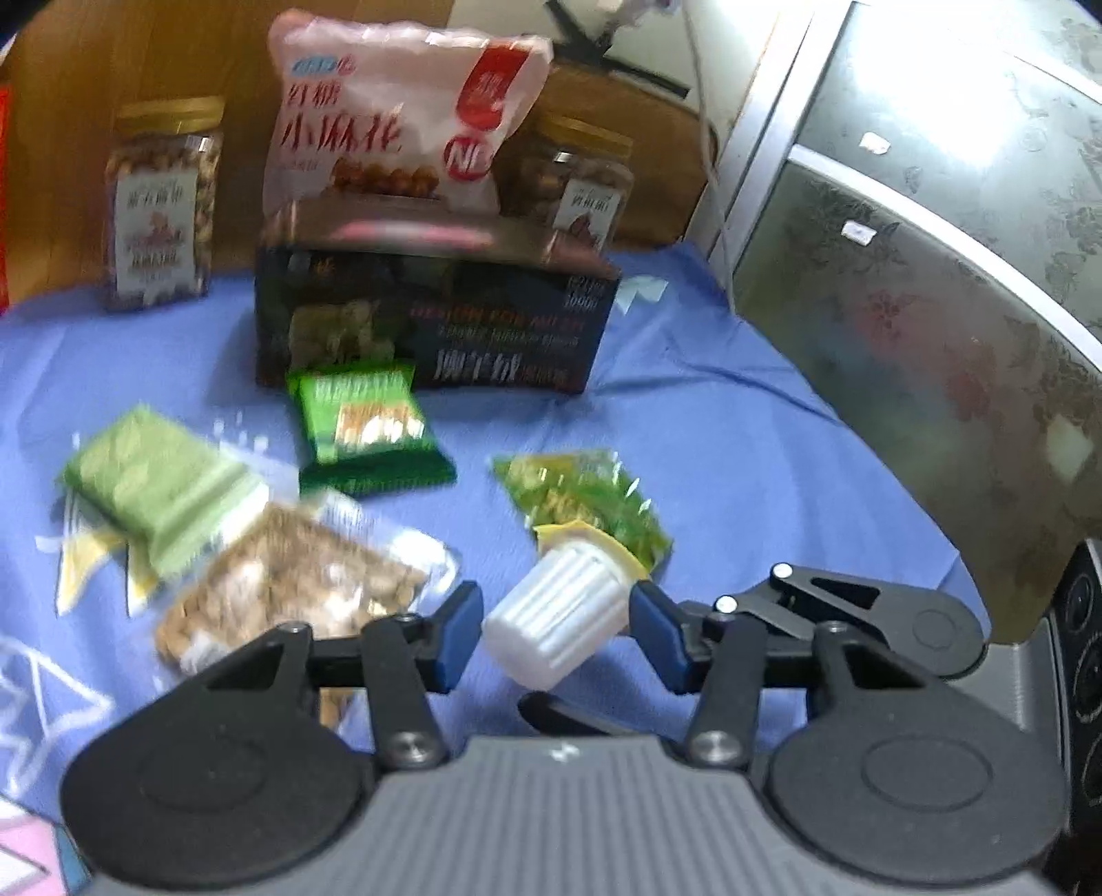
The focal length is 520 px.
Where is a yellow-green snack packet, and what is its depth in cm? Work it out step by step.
Location: (586, 500)
Endpoints: (491, 468), (662, 526)
Span in the image = √((662 - 491)² + (526 - 468)²) = 181 px
Actual span ≈ 8.9 cm
Depth = focal length × actual span / span in the image = 520 × 8.9 / 181 = 25.6 cm
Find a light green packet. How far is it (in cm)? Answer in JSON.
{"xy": [156, 493], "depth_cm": 15.0}
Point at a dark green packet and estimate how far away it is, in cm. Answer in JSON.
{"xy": [369, 428], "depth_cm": 21.7}
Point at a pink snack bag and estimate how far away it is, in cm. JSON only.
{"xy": [393, 125], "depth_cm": 30.9}
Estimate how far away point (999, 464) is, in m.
0.402
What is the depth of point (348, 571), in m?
0.173
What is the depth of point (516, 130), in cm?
37.3
